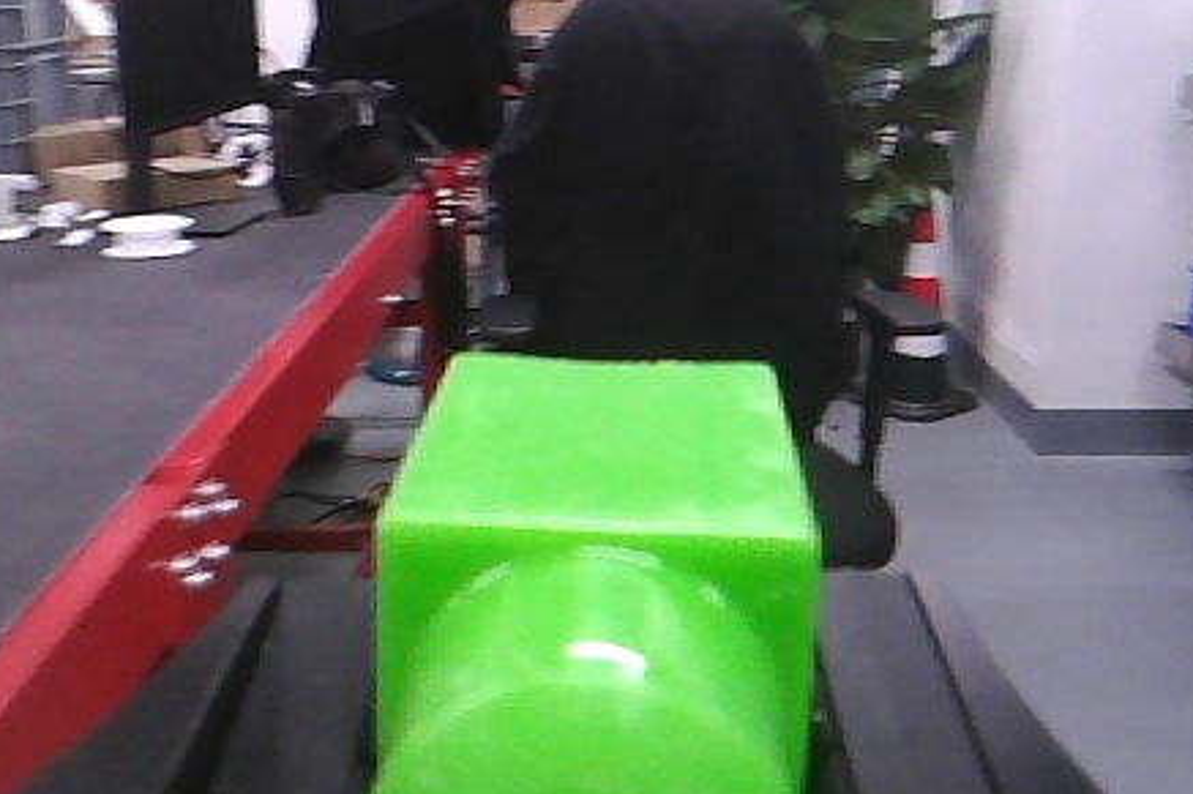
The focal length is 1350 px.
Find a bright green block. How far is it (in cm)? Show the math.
Location: (596, 566)
Edge pixels: (377, 669), (808, 689)
Apparent size = sqrt((808 - 377)^2 + (689 - 669)^2) = 431 px
Real size: about 2.9 cm
Depth = focal length * real size / apparent size = 1350 * 2.9 / 431 = 9.1 cm
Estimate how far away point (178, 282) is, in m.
1.421
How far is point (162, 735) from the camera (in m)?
0.089
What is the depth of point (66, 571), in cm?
77.2
